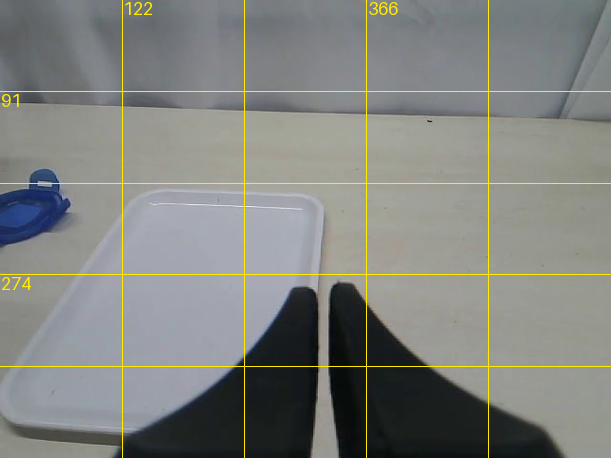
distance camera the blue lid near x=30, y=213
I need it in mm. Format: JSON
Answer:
{"value_mm": 488}
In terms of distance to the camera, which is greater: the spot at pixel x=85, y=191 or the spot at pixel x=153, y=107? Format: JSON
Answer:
{"value": "spot at pixel x=153, y=107"}
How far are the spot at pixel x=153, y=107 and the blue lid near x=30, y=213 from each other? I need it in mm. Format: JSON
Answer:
{"value_mm": 315}
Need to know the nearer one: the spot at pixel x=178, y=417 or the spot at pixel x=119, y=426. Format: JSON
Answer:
{"value": "spot at pixel x=178, y=417"}
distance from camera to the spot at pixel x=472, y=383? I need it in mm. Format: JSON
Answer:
{"value_mm": 325}
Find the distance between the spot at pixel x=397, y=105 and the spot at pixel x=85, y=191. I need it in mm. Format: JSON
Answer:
{"value_mm": 440}
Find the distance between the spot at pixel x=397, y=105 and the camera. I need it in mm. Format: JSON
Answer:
{"value_mm": 699}
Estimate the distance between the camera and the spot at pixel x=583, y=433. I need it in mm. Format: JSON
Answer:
{"value_mm": 295}
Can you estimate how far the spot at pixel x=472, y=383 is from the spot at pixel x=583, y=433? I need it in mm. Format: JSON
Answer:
{"value_mm": 69}
